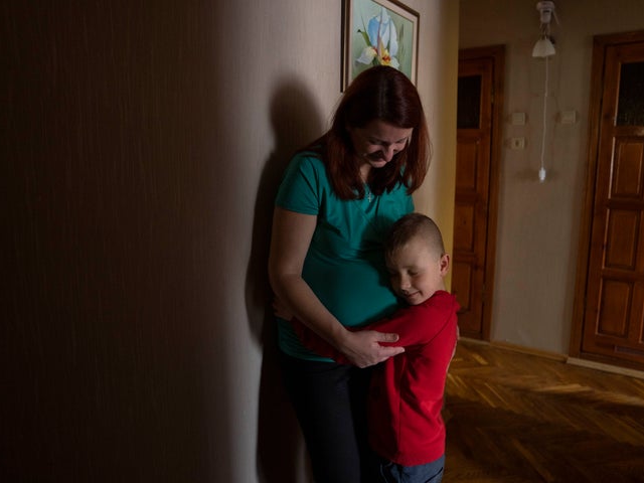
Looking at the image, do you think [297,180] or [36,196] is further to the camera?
[297,180]

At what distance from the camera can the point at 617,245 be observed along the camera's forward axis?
289cm

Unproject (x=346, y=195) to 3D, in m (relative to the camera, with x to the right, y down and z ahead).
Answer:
(0.05, -0.10, 1.09)

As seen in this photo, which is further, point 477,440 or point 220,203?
point 477,440

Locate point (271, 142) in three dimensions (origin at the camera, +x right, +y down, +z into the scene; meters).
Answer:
(-0.12, -0.23, 1.16)

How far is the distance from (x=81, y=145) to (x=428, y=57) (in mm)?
1486

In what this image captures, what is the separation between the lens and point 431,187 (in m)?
2.06

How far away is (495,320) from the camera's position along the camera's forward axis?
133 inches

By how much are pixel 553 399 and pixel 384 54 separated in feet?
6.72

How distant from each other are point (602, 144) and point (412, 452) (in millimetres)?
2451

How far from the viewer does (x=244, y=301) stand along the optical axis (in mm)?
1149

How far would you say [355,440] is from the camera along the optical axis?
3.91ft

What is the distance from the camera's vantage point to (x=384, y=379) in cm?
113

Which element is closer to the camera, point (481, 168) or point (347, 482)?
point (347, 482)

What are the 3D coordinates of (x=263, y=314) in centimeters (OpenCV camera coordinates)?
(-14, 18, 122)

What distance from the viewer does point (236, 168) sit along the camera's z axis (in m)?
1.08

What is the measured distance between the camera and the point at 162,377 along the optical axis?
0.97 meters

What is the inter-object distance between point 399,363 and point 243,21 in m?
0.82

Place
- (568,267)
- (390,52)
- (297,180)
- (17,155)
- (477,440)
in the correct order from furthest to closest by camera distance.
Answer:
(568,267), (477,440), (390,52), (297,180), (17,155)

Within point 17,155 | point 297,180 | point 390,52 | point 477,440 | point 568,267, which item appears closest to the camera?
point 17,155

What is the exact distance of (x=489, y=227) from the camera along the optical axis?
330 centimetres

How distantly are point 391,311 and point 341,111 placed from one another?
463mm

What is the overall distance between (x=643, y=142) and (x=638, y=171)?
161 mm
